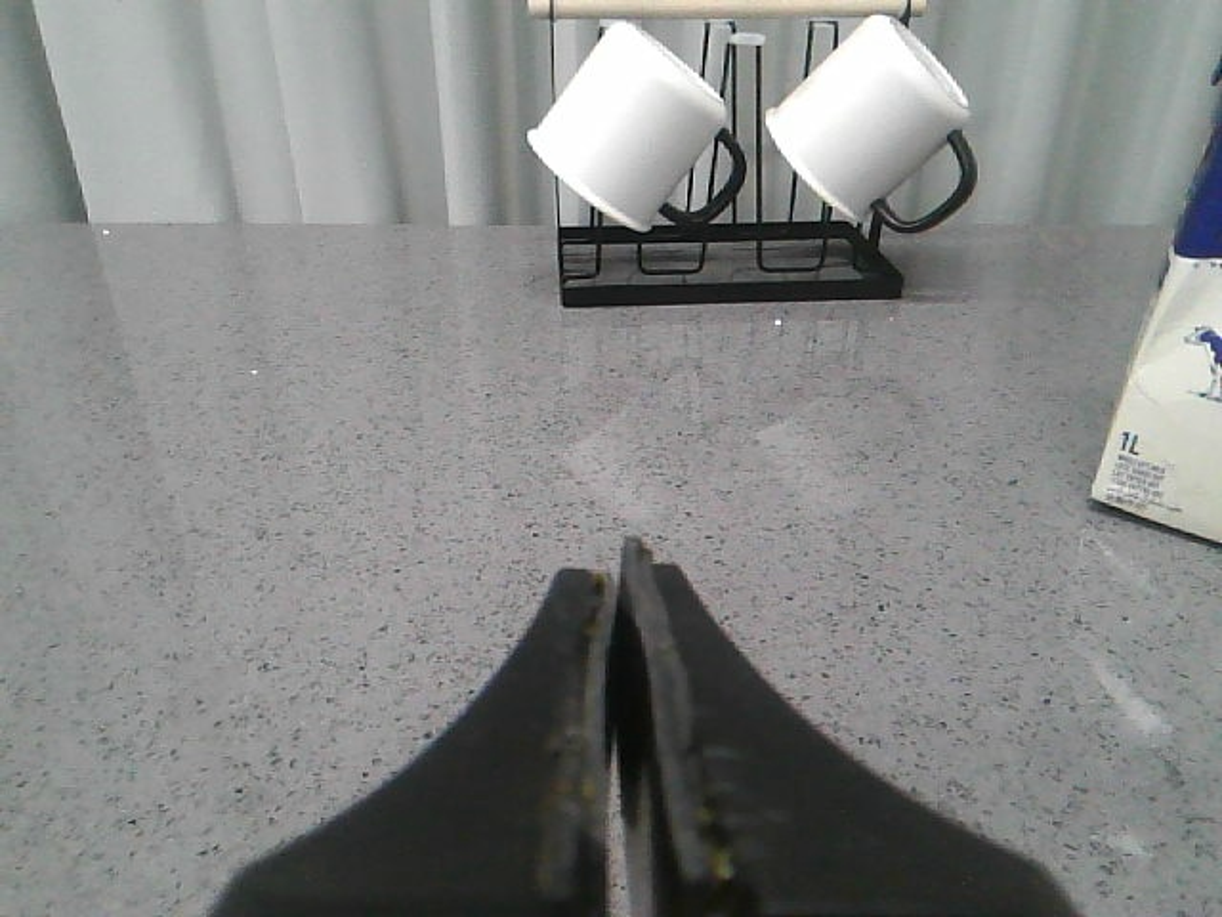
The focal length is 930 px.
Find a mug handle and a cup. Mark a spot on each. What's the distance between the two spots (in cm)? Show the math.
Mug handle: pixel (969, 172), depth ≈ 54.9 cm
Cup: pixel (634, 119), depth ≈ 52.0 cm
Gap in the image plane ≈ 19.7 cm
Depth gap = 54.9 - 52.0 = 2.9 cm
Distance = sqrt(gap in the image plane^2 + depth gap^2) = sqrt(19.7^2 + 2.9^2) = 19.9 cm
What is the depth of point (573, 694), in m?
0.09
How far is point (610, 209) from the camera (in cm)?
54.5
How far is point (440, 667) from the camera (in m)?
0.32
